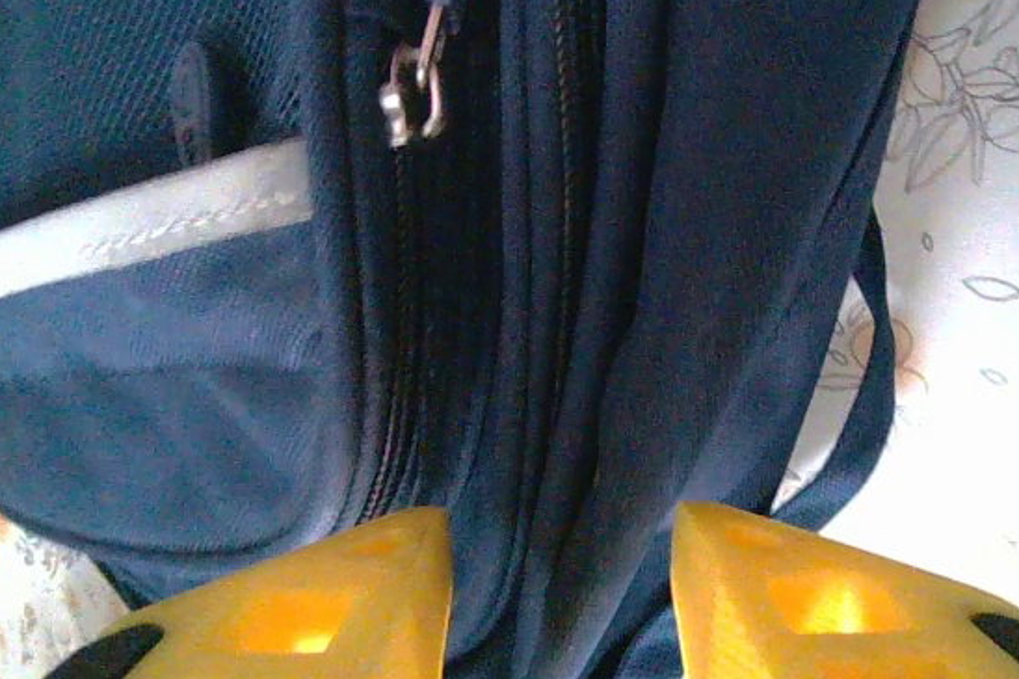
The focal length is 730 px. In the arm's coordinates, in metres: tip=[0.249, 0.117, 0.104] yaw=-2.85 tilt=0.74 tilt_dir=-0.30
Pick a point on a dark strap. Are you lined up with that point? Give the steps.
Dark strap: at (863, 412)
Going straight down, the gripper lands at: (641, 490)
Error right in the image ~ 0.015 m
Error up in the image ~ -0.001 m
Image right, in the arm's axes = (cos(yaw), sin(yaw)) = (cos(-2.85), sin(-2.85)) = (-0.958, -0.287)
Image up, in the arm's axes = (-sin(yaw), cos(yaw)) = (0.287, -0.958)
Move = error right * image right + error up * image up = 0.015 * (-0.958, -0.287) + (-0.001) * (0.287, -0.958) = (-0.015, -0.003) m
Target = tip + move = (0.249, 0.117) + (-0.015, -0.003) = (0.234, 0.114) m
Distance to move = sqrt((-0.015)**2 + (-0.003)**2) = 0.015 m
Lined up (within 0.02 m)? 0.015 < 0.02, so yes
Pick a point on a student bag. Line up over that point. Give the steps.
Student bag: at (733, 95)
Going straight down, the gripper lands at: (641, 490)
Error right in the image ~ 0.011 m
Error up in the image ~ 0.058 m
Image right, in the arm's axes = (cos(yaw), sin(yaw)) = (cos(-2.85), sin(-2.85)) = (-0.958, -0.287)
Image up, in the arm's axes = (-sin(yaw), cos(yaw)) = (0.287, -0.958)
Move = error right * image right + error up * image up = 0.011 * (-0.958, -0.287) + 0.058 * (0.287, -0.958) = (0.006, -0.059) m
Target = tip + move = (0.249, 0.117) + (0.006, -0.059) = (0.255, 0.058) m
Distance to move = sqrt(0.006**2 + (-0.059)**2) = 0.059 m
Already lined up (within 0.02 m)? 0.059 >= 0.02, so no
